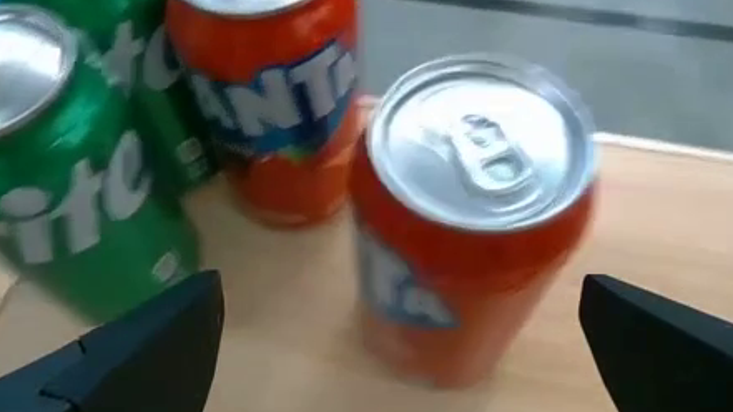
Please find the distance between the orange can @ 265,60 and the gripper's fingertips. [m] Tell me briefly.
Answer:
The straight-line distance between the gripper tips and the orange can @ 265,60 is 0.09 meters.
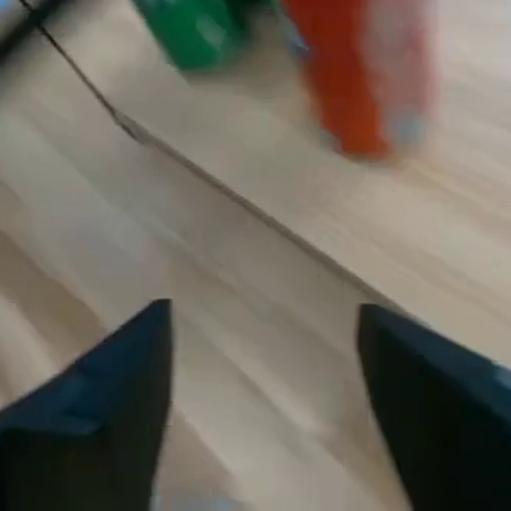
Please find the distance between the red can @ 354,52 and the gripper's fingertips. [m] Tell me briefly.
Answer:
The straight-line distance between the gripper tips and the red can @ 354,52 is 0.14 meters.
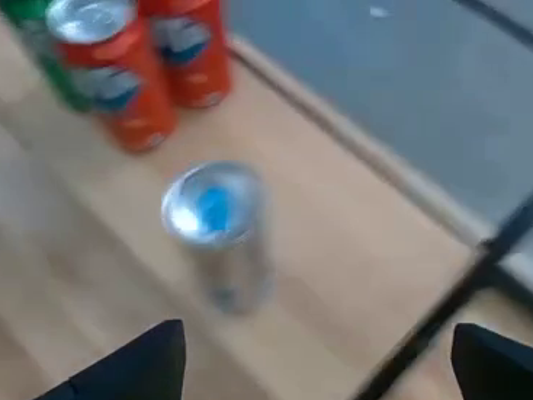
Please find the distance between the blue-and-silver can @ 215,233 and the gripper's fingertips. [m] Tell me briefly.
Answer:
The straight-line distance between the gripper tips and the blue-and-silver can @ 215,233 is 0.15 meters.
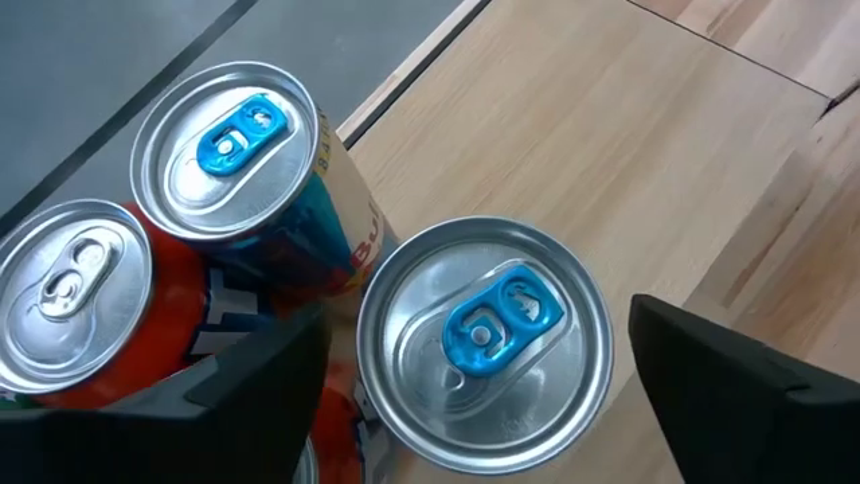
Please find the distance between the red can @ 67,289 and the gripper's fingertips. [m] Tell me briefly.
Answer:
The straight-line distance between the gripper tips and the red can @ 67,289 is 0.10 meters.
